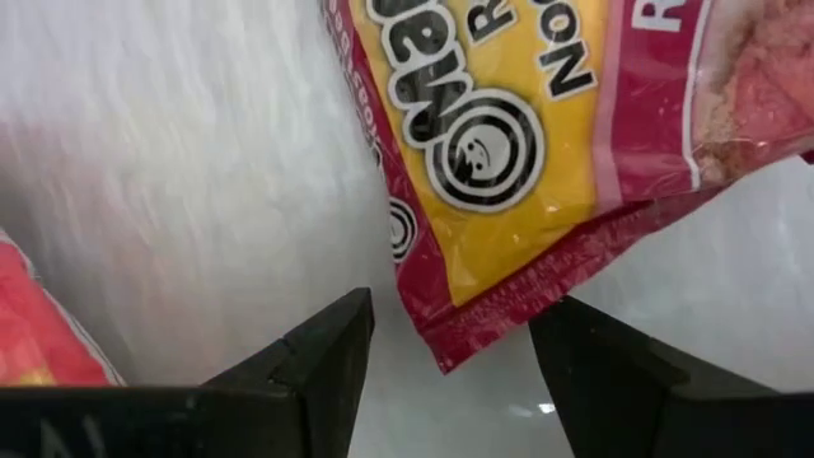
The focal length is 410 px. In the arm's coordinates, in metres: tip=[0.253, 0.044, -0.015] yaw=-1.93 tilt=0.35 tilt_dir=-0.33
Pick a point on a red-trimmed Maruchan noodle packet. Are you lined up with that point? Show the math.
Red-trimmed Maruchan noodle packet: pixel (566, 116)
Where the gripper would land: (448, 301)
Error right in the picture: about 0.015 m
Error up in the picture: about 0.037 m
Picture right, in the arm's axes = (cos(yaw), sin(yaw)) = (cos(-1.93), sin(-1.93)) = (-0.352, -0.936)
Picture up, in the arm's axes = (-sin(yaw), cos(yaw)) = (0.936, -0.352)
Move = error right * picture right + error up * picture up = 0.015 * (-0.352, -0.936) + 0.037 * (0.936, -0.352) = (0.029, -0.027) m
Target = tip + move = (0.253, 0.044) + (0.029, -0.027) = (0.282, 0.017) m
Length of the move = sqrt(0.029^2 + (-0.027)^2) = 0.040 m
Lined up (within 0.02 m)? 0.040 >= 0.02, so no
